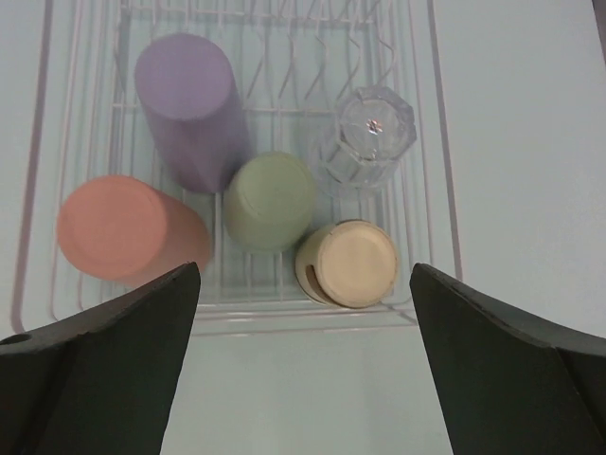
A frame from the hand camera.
From the camera's perspective, is 'to the right of the beige cup located at (x=346, y=264)' a wrong description of where the lilac cup located at (x=184, y=75) is? Answer: Yes.
If the beige cup located at (x=346, y=264) tows the lilac cup located at (x=184, y=75) behind it, which way is the pair heading in the image, right or left? Answer: Right.
If you cropped rows off the bottom of the photo one at a time, which of the beige cup located at (x=346, y=264) or the lilac cup located at (x=184, y=75) would disappear first? Answer: The beige cup.
